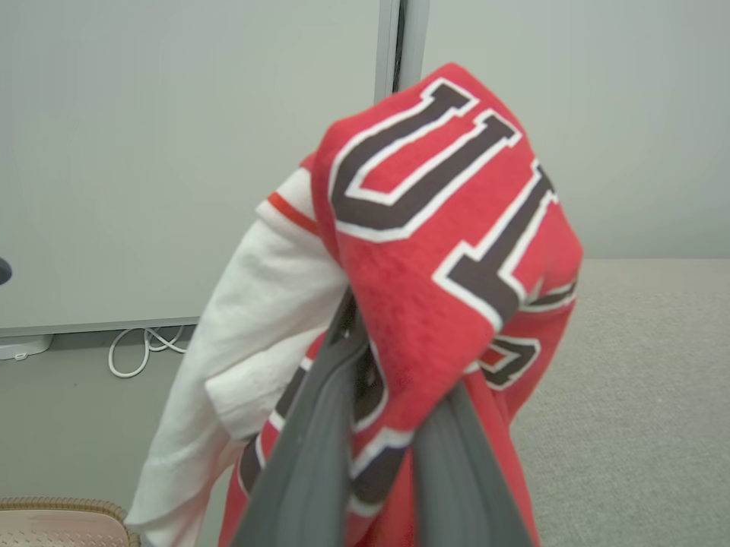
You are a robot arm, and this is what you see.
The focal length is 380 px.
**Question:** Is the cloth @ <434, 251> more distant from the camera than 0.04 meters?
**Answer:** Yes

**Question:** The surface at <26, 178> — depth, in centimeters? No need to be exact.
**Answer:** About 61 centimeters

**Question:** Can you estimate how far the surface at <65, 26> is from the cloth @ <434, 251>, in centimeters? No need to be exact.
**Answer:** About 71 centimeters

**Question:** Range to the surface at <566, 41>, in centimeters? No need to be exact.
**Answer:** About 61 centimeters

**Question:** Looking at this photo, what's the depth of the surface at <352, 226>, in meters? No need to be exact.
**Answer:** About 0.08 meters

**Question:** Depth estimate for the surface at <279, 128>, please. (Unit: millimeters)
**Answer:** About 633 millimeters

